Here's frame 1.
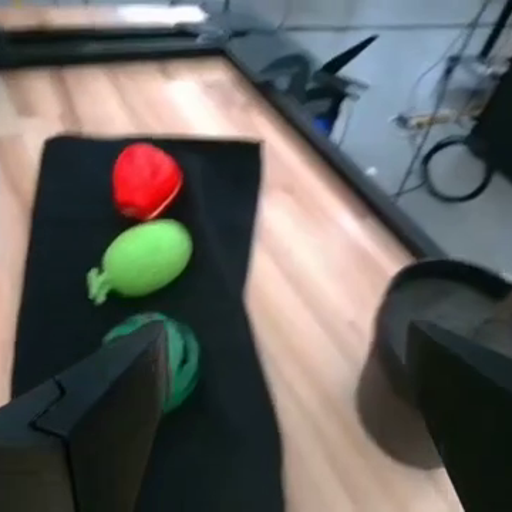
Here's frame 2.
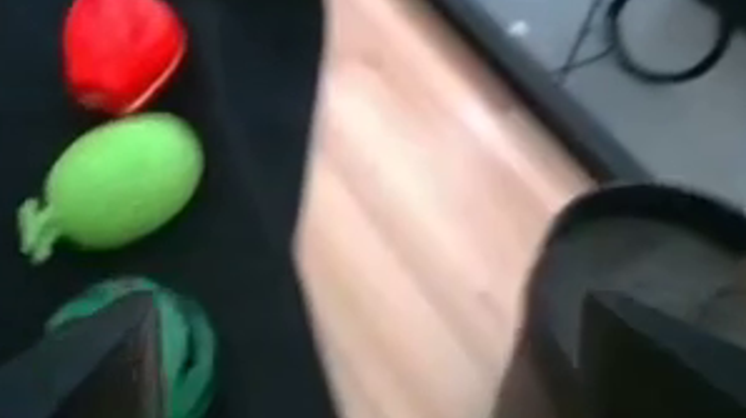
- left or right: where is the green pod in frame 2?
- Left.
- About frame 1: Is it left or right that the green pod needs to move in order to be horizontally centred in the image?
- Right.
